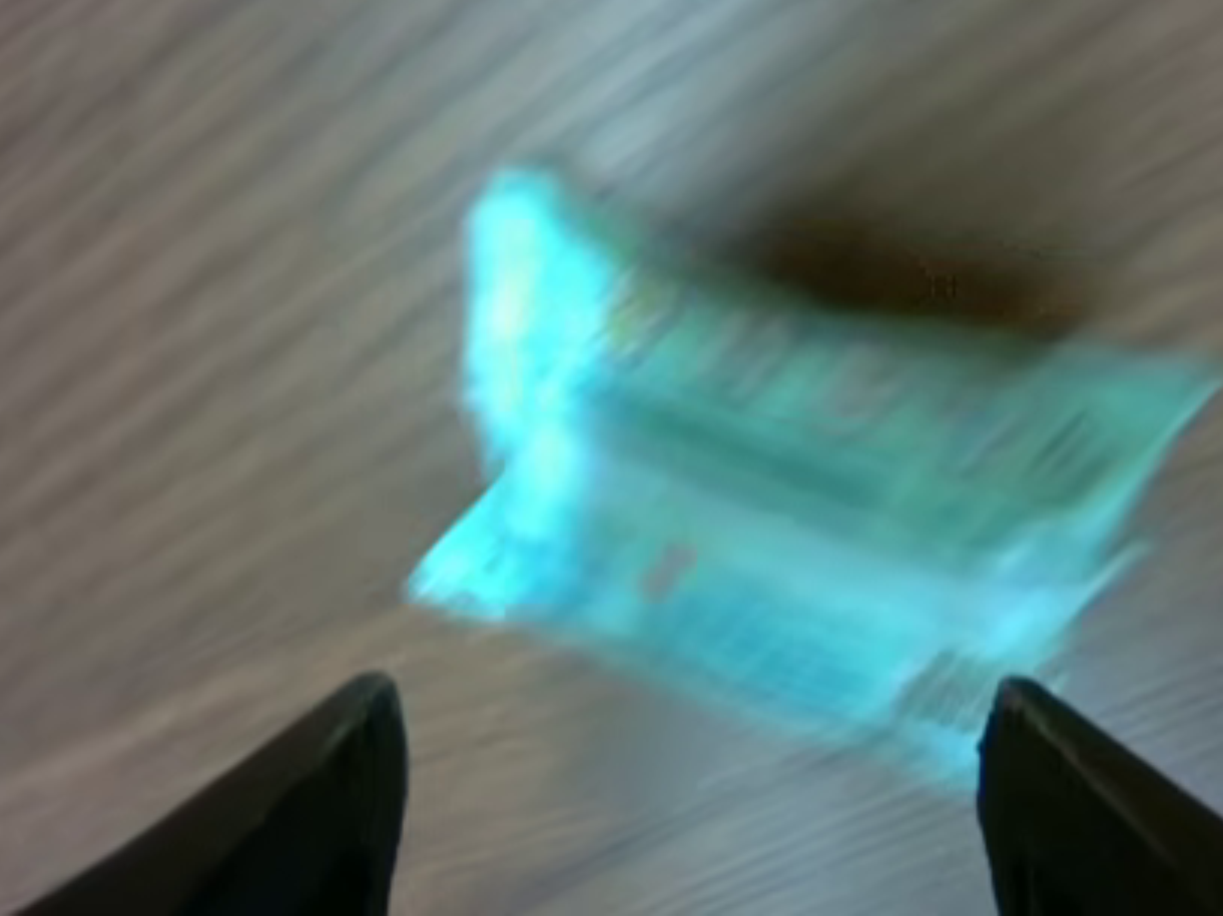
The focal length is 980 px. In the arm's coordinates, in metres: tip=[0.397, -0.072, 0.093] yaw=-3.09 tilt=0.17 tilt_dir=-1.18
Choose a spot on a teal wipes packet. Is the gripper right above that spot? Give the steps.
Teal wipes packet: at (800, 512)
Spot straight below the gripper: (715, 445)
Offset right in the image ≈ 0.014 m
Offset up in the image ≈ -0.011 m
Image right, in the arm's axes = (cos(yaw), sin(yaw)) = (cos(-3.09), sin(-3.09)) = (-0.999, -0.052)
Image up, in the arm's axes = (-sin(yaw), cos(yaw)) = (0.052, -0.999)
Move = offset right · image right + offset up · image up = 0.014 · (-0.999, -0.052) + (-0.011) · (0.052, -0.999) = (-0.015, 0.010) m
Goal = tip + move = (0.397, -0.072) + (-0.015, 0.010) = (0.382, -0.062) m
Length of the move = √((-0.015)² + 0.010²) = 0.018 m
Lined up (within 0.02 m)? 0.018 < 0.02, so yes
